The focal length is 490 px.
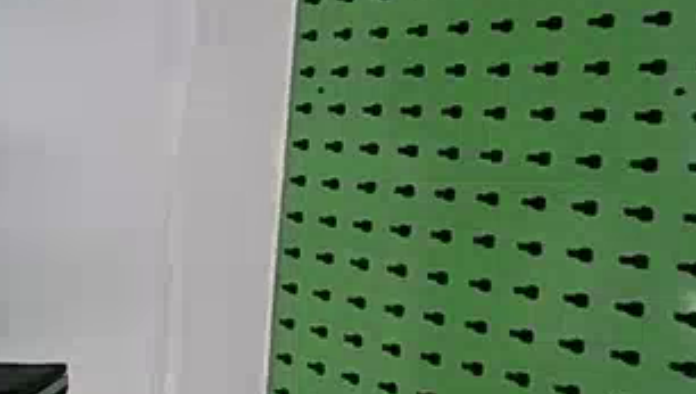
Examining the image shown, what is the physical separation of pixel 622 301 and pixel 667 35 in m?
0.276

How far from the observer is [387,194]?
0.627 m

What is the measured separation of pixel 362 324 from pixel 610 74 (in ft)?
1.336

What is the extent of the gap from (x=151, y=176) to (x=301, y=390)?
1.253ft

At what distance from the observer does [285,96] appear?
66.5 centimetres

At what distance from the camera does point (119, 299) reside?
1.432 feet

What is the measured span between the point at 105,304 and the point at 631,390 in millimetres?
528

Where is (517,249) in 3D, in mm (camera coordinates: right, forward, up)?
(190, 572, -59)

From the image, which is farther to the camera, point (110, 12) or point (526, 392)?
point (526, 392)

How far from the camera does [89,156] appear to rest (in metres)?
0.390

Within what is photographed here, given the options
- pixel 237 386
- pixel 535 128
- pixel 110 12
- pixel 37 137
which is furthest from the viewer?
pixel 237 386

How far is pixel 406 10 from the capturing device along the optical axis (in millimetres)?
611

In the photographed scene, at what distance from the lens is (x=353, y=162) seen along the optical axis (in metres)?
0.644

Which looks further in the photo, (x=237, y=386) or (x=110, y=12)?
(x=237, y=386)

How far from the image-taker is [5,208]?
0.331 m

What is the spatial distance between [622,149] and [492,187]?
0.136 meters

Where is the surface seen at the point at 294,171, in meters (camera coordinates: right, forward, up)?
(-0.075, 0.675, 0.035)

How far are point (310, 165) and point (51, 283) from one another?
0.364 meters

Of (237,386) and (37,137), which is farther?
(237,386)

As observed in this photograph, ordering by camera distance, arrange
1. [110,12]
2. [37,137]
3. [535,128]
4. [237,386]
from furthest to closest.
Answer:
[237,386], [535,128], [110,12], [37,137]

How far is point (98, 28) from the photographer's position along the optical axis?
384 millimetres

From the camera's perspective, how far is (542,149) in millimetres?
559

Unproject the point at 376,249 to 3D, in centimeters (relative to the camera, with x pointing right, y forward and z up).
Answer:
(3.5, 63.5, -6.6)
